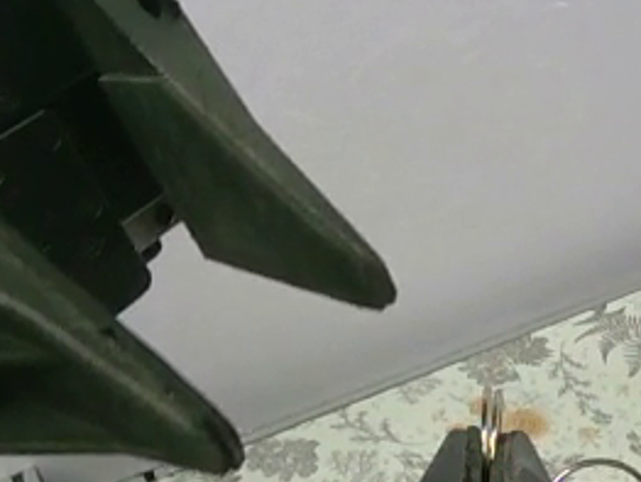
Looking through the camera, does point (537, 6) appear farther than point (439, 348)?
No

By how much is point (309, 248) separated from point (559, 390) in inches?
25.27

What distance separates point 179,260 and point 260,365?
128mm

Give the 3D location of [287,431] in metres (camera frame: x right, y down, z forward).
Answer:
(-0.027, 0.160, 0.808)

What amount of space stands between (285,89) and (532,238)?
0.297 meters

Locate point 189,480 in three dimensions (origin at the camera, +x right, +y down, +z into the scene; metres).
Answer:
(-0.103, 0.191, 0.777)

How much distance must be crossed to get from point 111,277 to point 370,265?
0.257 feet

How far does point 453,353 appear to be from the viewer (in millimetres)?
935

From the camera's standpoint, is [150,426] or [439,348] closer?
[150,426]

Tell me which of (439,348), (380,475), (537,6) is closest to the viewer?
(380,475)

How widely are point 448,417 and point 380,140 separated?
24.1 centimetres

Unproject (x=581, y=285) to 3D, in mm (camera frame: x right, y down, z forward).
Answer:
(271, 45, 974)

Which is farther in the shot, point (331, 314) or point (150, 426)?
point (331, 314)

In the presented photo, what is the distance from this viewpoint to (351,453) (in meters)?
0.771

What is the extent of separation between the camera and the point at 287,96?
786mm

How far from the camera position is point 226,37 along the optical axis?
75.1 centimetres

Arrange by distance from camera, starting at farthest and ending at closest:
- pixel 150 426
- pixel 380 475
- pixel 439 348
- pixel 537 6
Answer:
pixel 439 348
pixel 537 6
pixel 380 475
pixel 150 426

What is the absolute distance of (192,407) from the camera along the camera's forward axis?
17.0 centimetres

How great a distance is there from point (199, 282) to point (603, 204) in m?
0.408

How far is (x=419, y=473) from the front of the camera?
734 millimetres

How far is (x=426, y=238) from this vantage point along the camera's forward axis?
2.900 feet

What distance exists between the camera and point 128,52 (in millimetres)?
207

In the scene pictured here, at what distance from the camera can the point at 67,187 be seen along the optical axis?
0.233m
